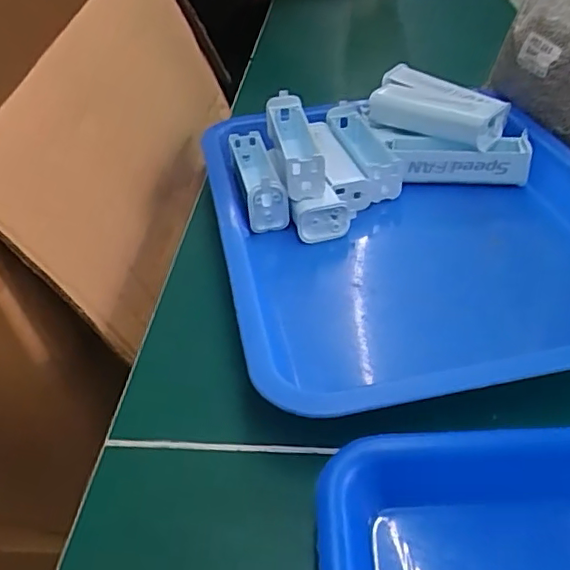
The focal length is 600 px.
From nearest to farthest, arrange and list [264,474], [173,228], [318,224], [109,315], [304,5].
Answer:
1. [264,474]
2. [109,315]
3. [318,224]
4. [173,228]
5. [304,5]

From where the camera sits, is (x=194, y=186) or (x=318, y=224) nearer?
(x=318, y=224)

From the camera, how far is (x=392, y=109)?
0.49 metres

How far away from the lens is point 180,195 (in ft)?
1.61

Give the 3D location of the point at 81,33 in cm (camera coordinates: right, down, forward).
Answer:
(-13.4, -16.6, 39.6)

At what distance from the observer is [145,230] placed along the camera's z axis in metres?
0.44

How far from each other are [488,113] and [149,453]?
33.6 centimetres

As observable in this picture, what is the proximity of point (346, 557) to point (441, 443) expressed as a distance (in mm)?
63

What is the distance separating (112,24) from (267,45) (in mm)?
751

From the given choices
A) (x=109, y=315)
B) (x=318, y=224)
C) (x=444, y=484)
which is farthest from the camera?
(x=318, y=224)

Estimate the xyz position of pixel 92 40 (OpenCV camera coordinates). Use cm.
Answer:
(-12.8, -16.3, 40.1)

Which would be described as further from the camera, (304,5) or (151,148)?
(304,5)

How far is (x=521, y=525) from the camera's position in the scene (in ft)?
0.85

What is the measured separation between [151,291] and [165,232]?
68 millimetres

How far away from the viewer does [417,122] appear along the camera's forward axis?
47.9 centimetres

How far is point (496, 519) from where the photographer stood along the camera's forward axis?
25.9 cm

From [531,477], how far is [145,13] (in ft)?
1.35

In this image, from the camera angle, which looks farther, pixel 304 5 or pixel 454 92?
pixel 304 5

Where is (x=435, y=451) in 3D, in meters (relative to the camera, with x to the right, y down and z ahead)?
(0.065, 0.072, 0.260)

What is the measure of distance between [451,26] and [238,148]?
0.75 metres

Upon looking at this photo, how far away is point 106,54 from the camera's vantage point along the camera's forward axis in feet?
1.34

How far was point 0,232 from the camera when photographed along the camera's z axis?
0.30 m

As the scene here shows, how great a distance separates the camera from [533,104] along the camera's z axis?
0.49m
